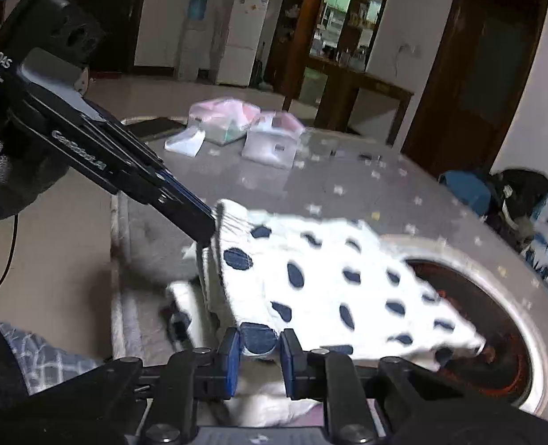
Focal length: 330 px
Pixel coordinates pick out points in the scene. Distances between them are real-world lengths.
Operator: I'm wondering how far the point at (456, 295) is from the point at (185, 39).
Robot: 194.0 inches or so.
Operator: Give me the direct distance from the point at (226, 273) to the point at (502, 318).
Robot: It's about 15.5 inches.
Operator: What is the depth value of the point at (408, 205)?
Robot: 21.9 inches, roughly.
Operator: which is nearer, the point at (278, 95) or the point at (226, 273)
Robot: The point at (226, 273) is the nearer one.
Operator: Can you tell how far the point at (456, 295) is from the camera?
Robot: Roughly 14.7 inches from the viewpoint.
